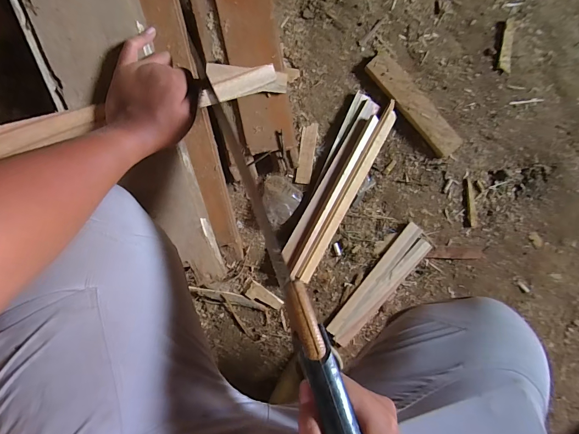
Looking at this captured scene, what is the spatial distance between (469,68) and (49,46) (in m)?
0.741

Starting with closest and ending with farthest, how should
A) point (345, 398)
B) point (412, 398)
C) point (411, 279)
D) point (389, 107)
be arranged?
point (345, 398) → point (412, 398) → point (389, 107) → point (411, 279)

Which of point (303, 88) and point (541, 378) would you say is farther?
point (303, 88)

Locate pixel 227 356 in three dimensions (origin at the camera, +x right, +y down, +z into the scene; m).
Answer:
(-0.132, 0.299, 0.670)

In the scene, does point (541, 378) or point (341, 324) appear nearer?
point (541, 378)

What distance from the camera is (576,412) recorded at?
74.0 centimetres

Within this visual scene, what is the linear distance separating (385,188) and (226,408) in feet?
1.657

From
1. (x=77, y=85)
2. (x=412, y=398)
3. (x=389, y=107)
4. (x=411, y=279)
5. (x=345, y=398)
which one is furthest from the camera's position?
(x=411, y=279)

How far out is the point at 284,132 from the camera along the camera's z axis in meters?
0.585

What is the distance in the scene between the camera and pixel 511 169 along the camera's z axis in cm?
69.6

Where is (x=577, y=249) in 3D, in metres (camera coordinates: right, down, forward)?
(0.661, 0.074, 0.721)

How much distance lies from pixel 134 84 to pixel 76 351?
29.4cm

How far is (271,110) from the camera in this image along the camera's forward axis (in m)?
0.567

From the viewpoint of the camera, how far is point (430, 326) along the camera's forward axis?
41.1 centimetres

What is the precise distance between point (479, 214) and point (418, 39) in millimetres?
396

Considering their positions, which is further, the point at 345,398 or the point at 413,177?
the point at 413,177

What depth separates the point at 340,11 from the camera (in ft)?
2.065

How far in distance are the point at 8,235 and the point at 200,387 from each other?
0.808ft

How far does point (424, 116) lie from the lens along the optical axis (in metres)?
0.643

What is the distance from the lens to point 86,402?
0.924 ft

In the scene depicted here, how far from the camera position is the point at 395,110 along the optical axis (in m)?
0.643

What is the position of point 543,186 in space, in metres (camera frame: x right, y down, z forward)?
(0.568, -0.068, 0.703)

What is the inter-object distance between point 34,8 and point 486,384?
0.655m
